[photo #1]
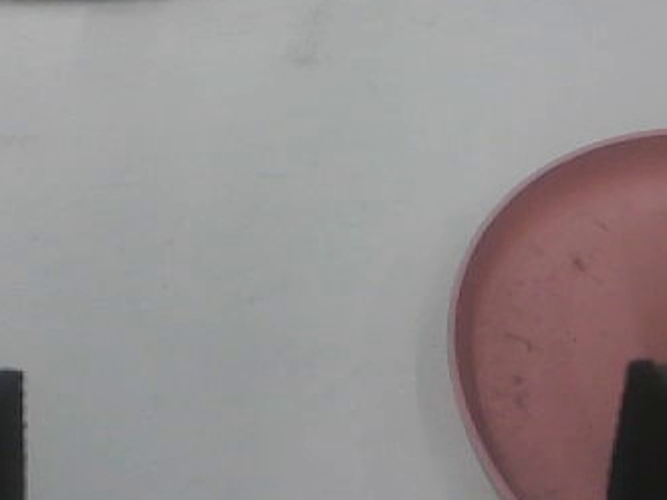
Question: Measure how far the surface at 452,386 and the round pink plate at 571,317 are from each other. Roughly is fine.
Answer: 65 millimetres

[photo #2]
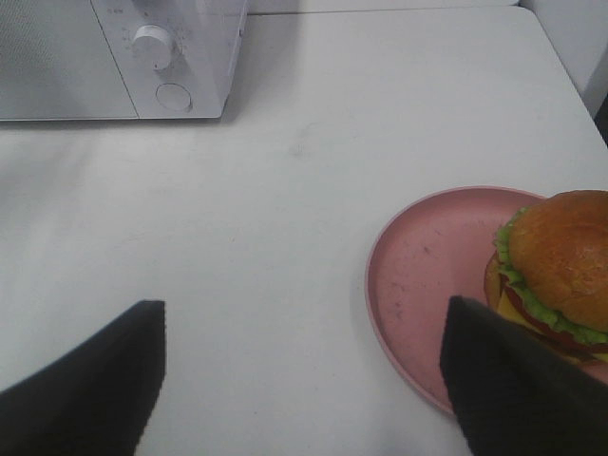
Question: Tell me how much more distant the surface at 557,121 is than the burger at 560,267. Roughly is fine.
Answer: 246 millimetres

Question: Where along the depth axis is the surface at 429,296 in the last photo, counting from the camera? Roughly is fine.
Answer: 375 millimetres

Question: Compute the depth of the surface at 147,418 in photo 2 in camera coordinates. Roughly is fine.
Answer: 109 millimetres

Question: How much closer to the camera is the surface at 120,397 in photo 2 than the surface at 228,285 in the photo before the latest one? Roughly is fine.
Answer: 326 millimetres

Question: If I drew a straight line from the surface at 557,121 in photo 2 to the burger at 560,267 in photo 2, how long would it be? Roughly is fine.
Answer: 305 millimetres

